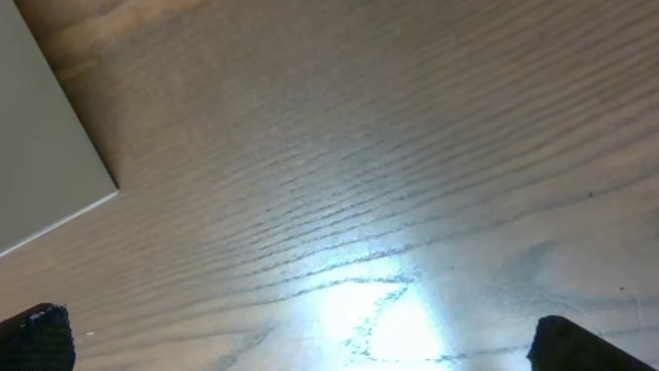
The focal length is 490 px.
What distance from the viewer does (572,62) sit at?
22.9cm

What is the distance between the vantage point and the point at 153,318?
0.305m

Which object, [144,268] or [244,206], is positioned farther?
[144,268]

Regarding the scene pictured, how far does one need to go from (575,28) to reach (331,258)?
163 millimetres

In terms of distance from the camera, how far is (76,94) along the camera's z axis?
0.271m

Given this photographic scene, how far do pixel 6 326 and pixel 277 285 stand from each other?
20.9cm

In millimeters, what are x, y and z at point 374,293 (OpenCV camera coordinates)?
(24, 59, 276)

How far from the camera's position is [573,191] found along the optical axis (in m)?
0.244

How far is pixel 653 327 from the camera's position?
0.842 ft

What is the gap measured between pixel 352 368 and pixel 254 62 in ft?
0.599

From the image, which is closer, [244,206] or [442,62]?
[442,62]

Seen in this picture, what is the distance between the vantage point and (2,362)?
73 millimetres

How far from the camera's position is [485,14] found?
0.749 feet

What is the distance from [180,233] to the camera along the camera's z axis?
285mm

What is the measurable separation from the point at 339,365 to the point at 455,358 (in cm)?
6.6

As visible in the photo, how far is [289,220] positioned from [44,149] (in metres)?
0.133

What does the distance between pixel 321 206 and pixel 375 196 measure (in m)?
0.030

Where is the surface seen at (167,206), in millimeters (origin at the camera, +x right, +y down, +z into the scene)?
(-95, 12, 282)

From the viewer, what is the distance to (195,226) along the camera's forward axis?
282 mm

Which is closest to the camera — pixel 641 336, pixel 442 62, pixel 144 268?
pixel 442 62

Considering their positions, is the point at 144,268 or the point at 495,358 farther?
the point at 144,268

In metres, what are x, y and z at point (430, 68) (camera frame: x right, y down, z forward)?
(0.048, -0.056, 0.238)

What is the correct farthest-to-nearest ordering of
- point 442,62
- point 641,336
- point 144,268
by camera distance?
point 144,268 → point 641,336 → point 442,62
